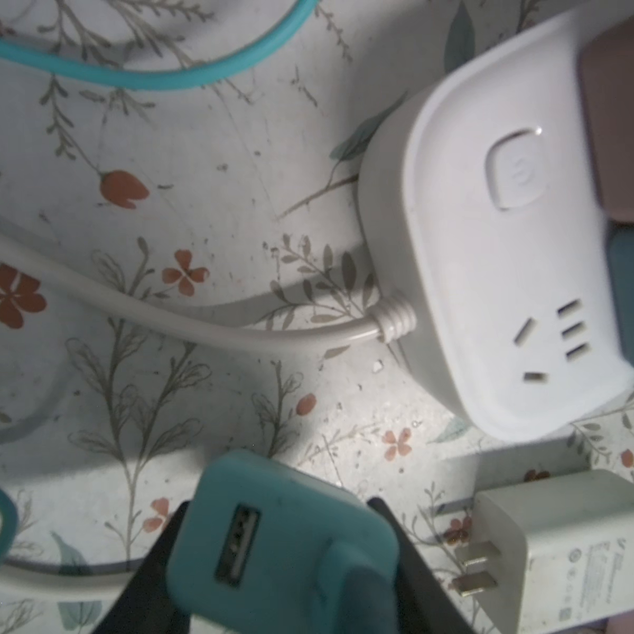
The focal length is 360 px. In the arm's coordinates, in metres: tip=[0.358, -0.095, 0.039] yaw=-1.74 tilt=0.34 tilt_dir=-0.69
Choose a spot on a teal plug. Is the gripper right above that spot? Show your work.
Teal plug: at (283, 560)
Spot straight below the gripper: (261, 463)
Error right in the image ≈ -0.004 m
Error up in the image ≈ 0.015 m (as if seen from straight overhead; perspective puts the point's pixel below the landing spot)
Image right, in the arm's axes = (cos(yaw), sin(yaw)) = (cos(-1.74), sin(-1.74)) = (-0.168, -0.986)
Image up, in the arm's axes = (-sin(yaw), cos(yaw)) = (0.986, -0.168)
Move = error right * image right + error up * image up = -0.004 * (-0.168, -0.986) + 0.015 * (0.986, -0.168) = (0.015, 0.001) m
Goal = tip + move = (0.358, -0.095) + (0.015, 0.001) = (0.373, -0.094) m
Length of the move = sqrt(0.015^2 + 0.001^2) = 0.015 m
Lined up (within 0.02 m)? 0.015 < 0.02, so yes
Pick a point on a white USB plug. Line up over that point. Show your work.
White USB plug: at (561, 556)
Spot straight below the gripper: (261, 463)
Error right in the image ≈ 0.099 m
Error up in the image ≈ -0.030 m
Image right, in the arm's axes = (cos(yaw), sin(yaw)) = (cos(-1.74), sin(-1.74)) = (-0.168, -0.986)
Image up, in the arm's axes = (-sin(yaw), cos(yaw)) = (0.986, -0.168)
Move = error right * image right + error up * image up = 0.099 * (-0.168, -0.986) + (-0.030) * (0.986, -0.168) = (-0.046, -0.093) m
Goal = tip + move = (0.358, -0.095) + (-0.046, -0.093) = (0.312, -0.188) m
Length of the move = sqrt((-0.046)^2 + (-0.093)^2) = 0.104 m
Already lined up (within 0.02 m)? 0.104 >= 0.02, so no
